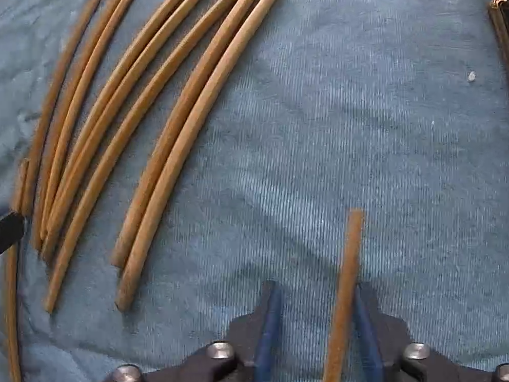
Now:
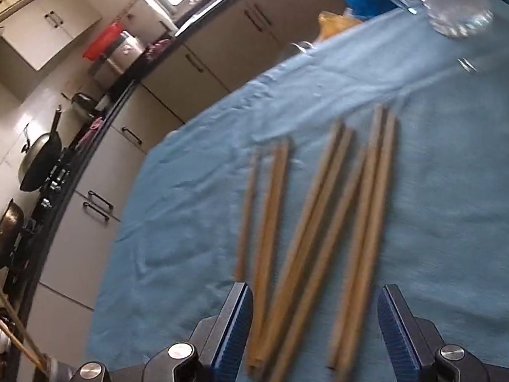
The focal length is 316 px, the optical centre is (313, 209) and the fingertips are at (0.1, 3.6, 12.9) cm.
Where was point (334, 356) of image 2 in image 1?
[121, 252]
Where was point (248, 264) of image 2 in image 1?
[61, 93]
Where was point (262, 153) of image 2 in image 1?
out of view
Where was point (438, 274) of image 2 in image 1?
[283, 176]
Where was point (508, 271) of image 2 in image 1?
[382, 212]
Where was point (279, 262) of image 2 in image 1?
[92, 97]
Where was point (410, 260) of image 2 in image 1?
[248, 137]
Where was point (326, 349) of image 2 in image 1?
[115, 239]
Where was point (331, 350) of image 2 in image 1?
[118, 242]
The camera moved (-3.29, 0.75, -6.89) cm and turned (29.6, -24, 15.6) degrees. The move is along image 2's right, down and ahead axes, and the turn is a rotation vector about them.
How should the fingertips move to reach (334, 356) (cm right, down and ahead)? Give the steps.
Same point in image 1: (121, 252)
Lens distortion: large, but it has little effect on this depth
Corrected for the turn = (121, 252) rotated by (-29.6, 24, -15.6) degrees = (291, 469)
Shift in y = 469 - 356 = 113 px
Pixels from centre = 469 - 209 = 260 px
Depth = (focal length * move down - pixels from centre * move ahead) / shift = (316 * 0.75 - 260 * (-6.89)) / 113 = (237 - (-1791.4)) / 113 = 2028.4 / 113 = 18.0 cm
Right of the camera: about 1.3 cm
Down from the camera: about 9.1 cm
Offset = (right, down, depth) - fingertips = (1.3, 9.1, 18.0) - (0.1, 3.6, 12.9) = (1.2, 5.5, 5.1) cm
Would the fingertips close on that exact spot? no
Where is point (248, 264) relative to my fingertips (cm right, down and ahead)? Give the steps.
Same point in image 1: (61, 93)
Lens distortion: too large to triangulate
Estimated depth: about 28.1 cm
Right of the camera: about -5.9 cm
Down from the camera: about 5.0 cm
Offset = (right, down, depth) - fingertips = (-5.9, 5.0, 28.1) - (0.1, 3.6, 12.9) = (-6.0, 1.4, 15.2) cm
Would the fingertips close on that exact spot? no
